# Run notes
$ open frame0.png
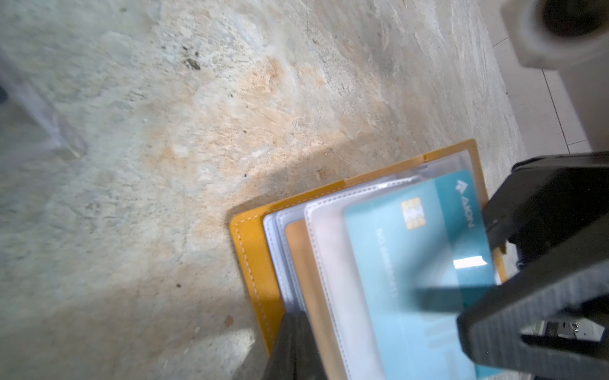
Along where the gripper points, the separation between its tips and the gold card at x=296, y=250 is 1.0cm.
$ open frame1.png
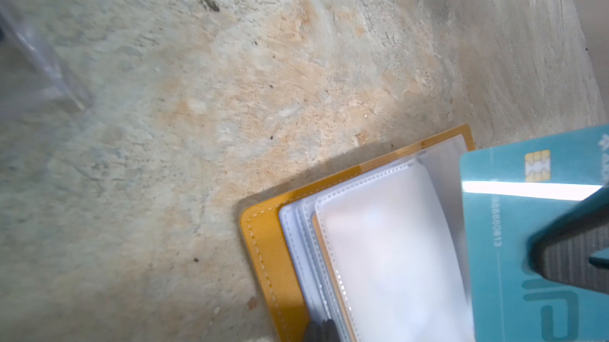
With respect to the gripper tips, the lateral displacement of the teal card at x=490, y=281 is 7.3cm right.
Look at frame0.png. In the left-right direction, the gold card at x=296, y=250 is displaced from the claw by 0.2cm right.
